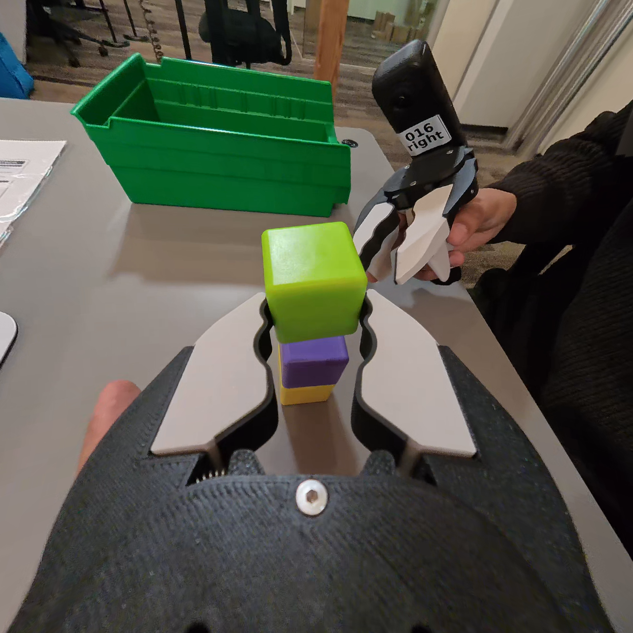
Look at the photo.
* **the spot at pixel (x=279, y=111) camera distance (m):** 0.43
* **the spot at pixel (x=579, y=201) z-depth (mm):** 319
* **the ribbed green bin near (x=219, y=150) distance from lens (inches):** 12
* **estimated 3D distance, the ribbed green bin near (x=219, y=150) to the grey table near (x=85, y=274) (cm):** 19
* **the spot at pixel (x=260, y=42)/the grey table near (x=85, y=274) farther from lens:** spot at pixel (x=260, y=42)
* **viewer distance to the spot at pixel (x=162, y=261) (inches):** 12
